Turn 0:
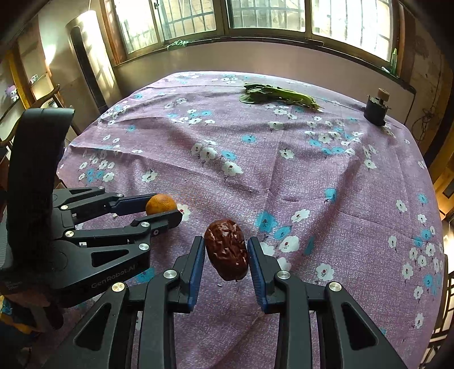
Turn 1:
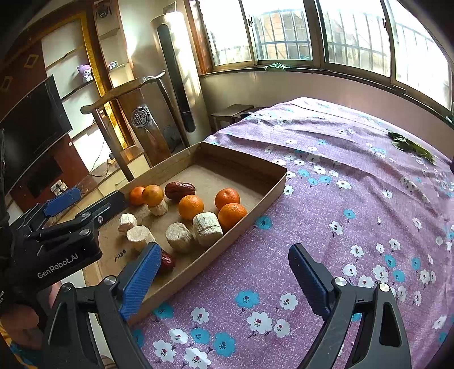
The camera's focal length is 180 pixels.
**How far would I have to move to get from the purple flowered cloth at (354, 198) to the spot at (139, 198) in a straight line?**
35.5 centimeters

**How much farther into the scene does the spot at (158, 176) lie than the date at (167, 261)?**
14.0 centimeters

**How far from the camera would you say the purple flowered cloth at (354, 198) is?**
21.9 centimeters

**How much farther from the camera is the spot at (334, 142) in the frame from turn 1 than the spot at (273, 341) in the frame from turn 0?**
22.6 centimeters

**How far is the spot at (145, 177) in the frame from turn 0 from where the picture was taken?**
23.1 centimeters

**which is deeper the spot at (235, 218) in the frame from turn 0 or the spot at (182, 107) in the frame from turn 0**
The spot at (182, 107) in the frame from turn 0

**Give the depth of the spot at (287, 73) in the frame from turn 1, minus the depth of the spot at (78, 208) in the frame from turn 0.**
97.4 centimeters

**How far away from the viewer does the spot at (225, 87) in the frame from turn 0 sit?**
40.9 centimeters

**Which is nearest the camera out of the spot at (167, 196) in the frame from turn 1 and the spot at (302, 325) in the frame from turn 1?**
The spot at (302, 325) in the frame from turn 1

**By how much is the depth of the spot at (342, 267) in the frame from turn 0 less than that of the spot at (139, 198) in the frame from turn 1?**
13.8 centimeters

